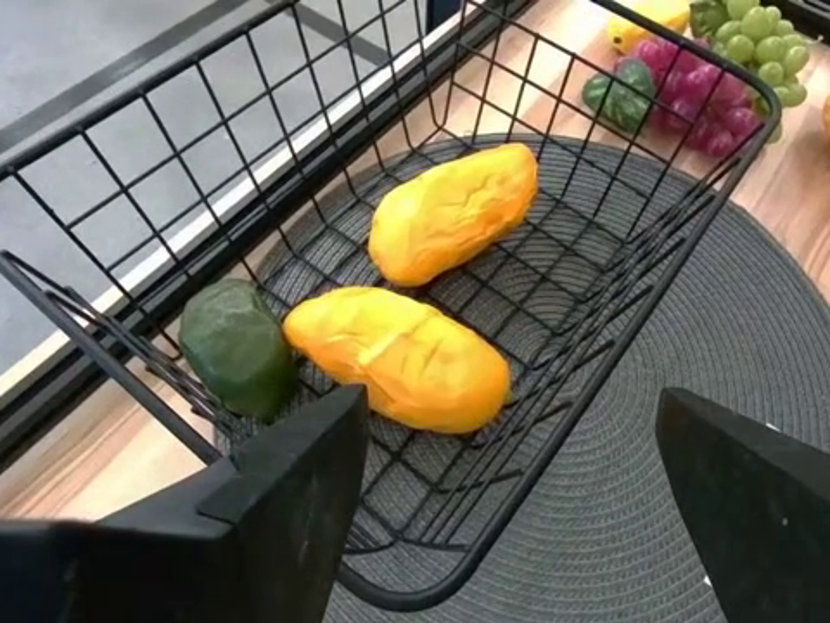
<question>What horizontal direction, left or right, takes the basket at pixel column 410, row 80 to the green fruit at pixel column 234, row 345 in this picture?</question>
<answer>Left</answer>
<question>Considering only up and down in the image, which one takes the gripper away from the basket at pixel column 410, row 80?</question>
<answer>Down</answer>
<question>Toward the basket at pixel column 410, row 80: does the green fruit at pixel column 234, row 345 go closer to the camera or farther from the camera?</question>
<answer>Farther</answer>
